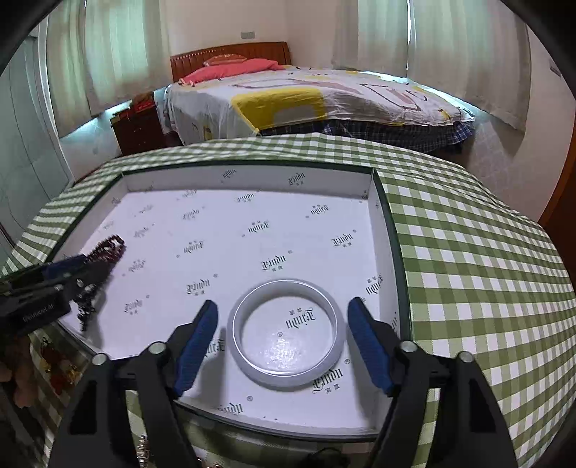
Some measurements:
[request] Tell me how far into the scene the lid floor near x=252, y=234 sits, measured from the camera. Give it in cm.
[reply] The lid floor near x=252, y=234 sits about 18.7 cm away.
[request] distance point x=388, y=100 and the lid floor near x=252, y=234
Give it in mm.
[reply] ~748 mm
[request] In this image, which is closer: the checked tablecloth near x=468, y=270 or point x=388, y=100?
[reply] The nearer one is the checked tablecloth near x=468, y=270.
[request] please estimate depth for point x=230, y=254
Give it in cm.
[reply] Somewhere near 17.3 cm.
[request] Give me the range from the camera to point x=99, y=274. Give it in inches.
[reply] Depth: 5.6 in.
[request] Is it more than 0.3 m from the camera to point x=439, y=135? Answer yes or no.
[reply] yes
